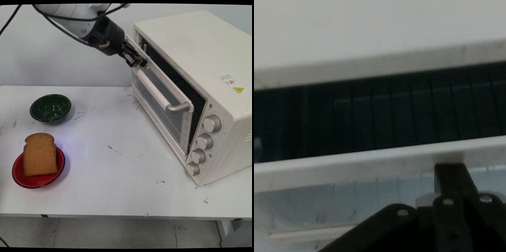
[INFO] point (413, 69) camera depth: 17.6 cm.
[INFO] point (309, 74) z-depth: 17.6 cm.
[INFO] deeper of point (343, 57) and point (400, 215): Point (343, 57).
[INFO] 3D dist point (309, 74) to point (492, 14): 7.8 cm.
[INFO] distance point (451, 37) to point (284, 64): 6.8 cm.
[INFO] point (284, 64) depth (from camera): 17.3 cm.
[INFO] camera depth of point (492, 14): 17.1 cm.
